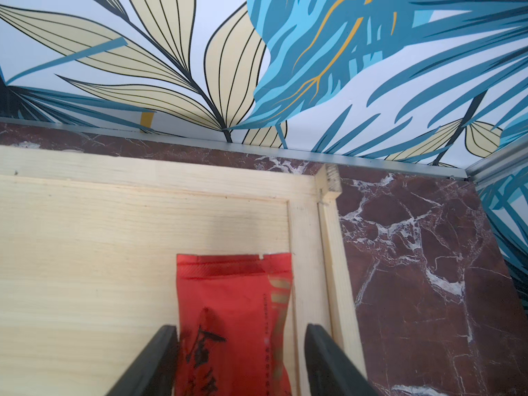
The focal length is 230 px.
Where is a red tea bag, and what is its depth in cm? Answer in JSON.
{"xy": [244, 384], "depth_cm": 8.2}
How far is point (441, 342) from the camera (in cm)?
33.9
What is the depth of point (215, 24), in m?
0.281
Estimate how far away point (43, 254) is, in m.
0.124
